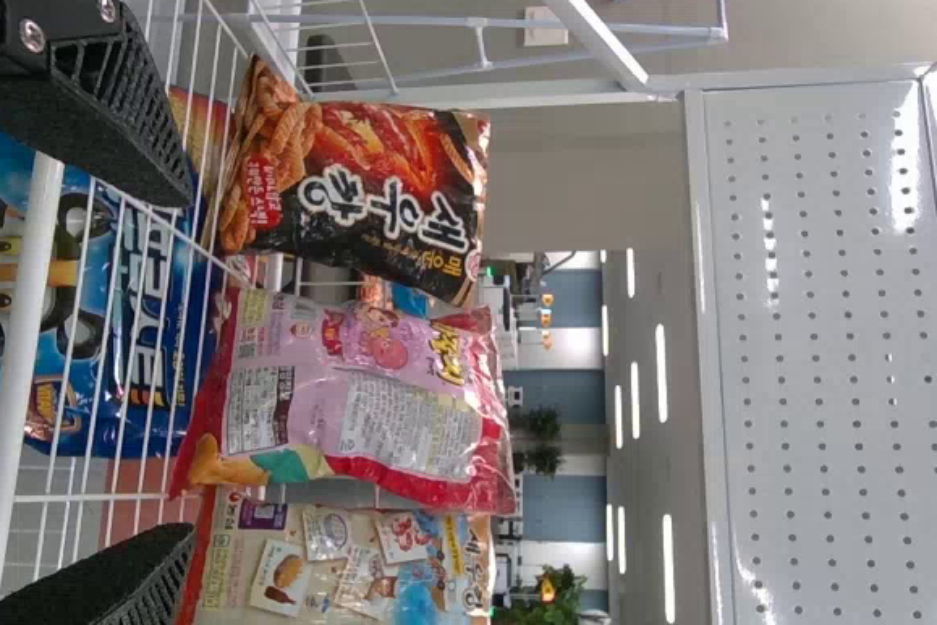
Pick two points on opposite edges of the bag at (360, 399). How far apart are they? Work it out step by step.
Real span ≈ 20.4 cm
Edge pixels: (202, 391), (504, 408)
Apparent span = √((504 - 202)² + (408 - 391)²) = 302 px
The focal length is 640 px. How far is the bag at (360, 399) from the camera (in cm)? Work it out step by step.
Distance from the camera = focal length · real span / apparent span = 640 · 20.4 / 302 = 43.2 cm
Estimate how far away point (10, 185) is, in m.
0.42
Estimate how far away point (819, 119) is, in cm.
49.2
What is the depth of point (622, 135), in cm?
166.9
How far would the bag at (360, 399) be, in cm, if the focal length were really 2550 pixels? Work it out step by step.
Distance from the camera = focal length · real span / apparent span = 2550 · 20.4 / 302 = 172.3 cm
